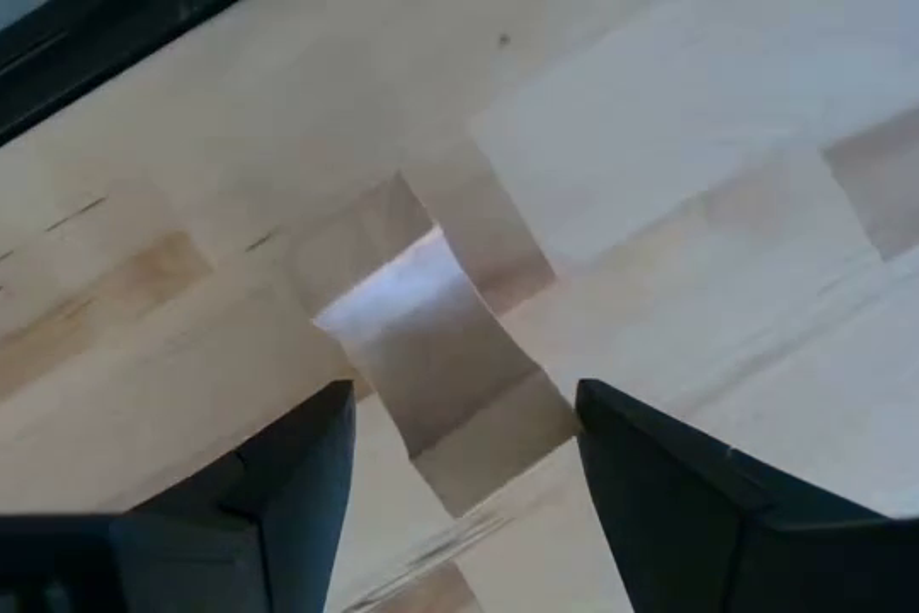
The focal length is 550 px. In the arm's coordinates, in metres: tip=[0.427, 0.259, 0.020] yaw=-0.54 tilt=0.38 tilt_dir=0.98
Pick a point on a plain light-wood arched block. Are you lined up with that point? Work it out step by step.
Plain light-wood arched block: pixel (443, 368)
Going straight down, the gripper lands at: (471, 401)
Offset right in the picture ≈ -0.006 m
Offset up in the picture ≈ 0.007 m
Picture right, in the arm's axes = (cos(yaw), sin(yaw)) = (cos(-0.54), sin(-0.54)) = (0.858, -0.514)
Picture up, in the arm's axes = (-sin(yaw), cos(yaw)) = (0.514, 0.858)
Move = offset right × picture right + offset up × picture up = -0.006 × (0.858, -0.514) + 0.007 × (0.514, 0.858) = (-0.002, 0.009) m
New position = tip + move = (0.427, 0.259) + (-0.002, 0.009) = (0.425, 0.268) m
Length of the move = √((-0.002)² + 0.009²) = 0.009 m
Lined up (within 0.02 m)? 0.009 < 0.02, so yes
